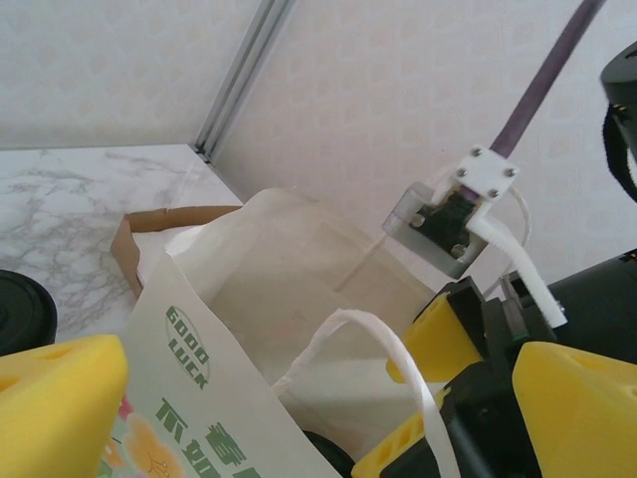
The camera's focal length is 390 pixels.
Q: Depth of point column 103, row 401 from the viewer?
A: About 8.6 cm from the camera.
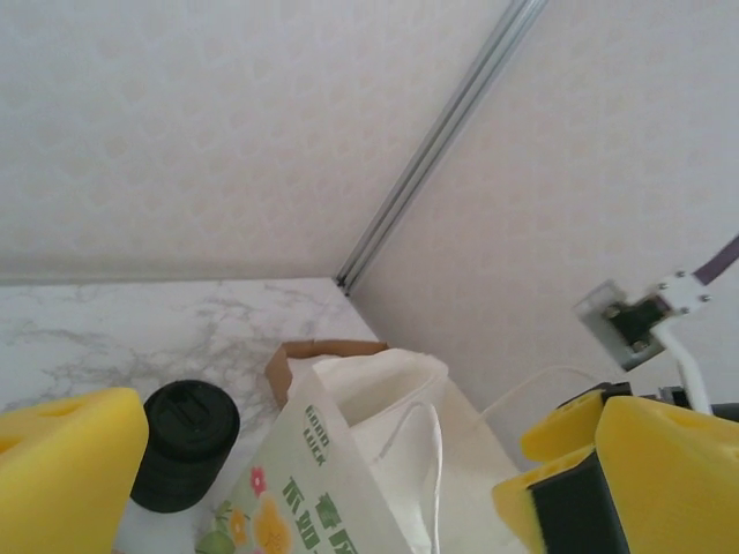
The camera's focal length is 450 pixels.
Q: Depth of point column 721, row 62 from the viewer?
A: About 56.5 cm from the camera.
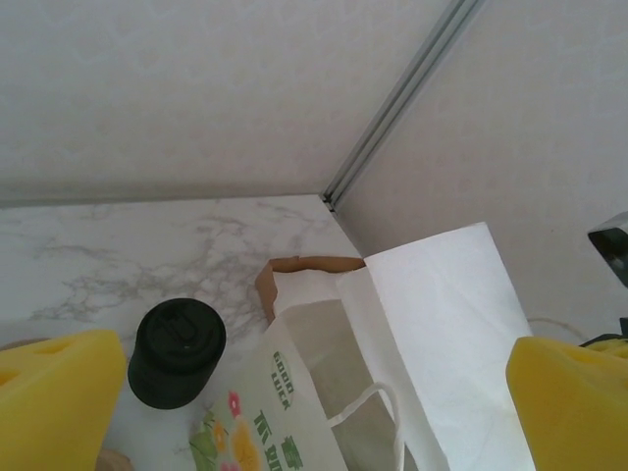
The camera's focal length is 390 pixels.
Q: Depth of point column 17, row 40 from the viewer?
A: About 38.2 cm from the camera.
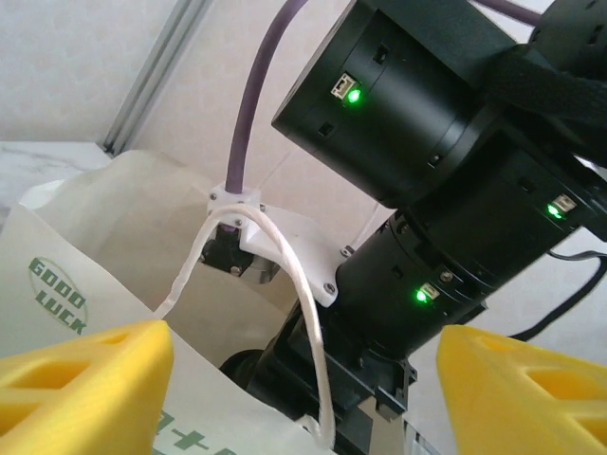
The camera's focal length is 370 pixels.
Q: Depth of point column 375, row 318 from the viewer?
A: About 16.5 cm from the camera.
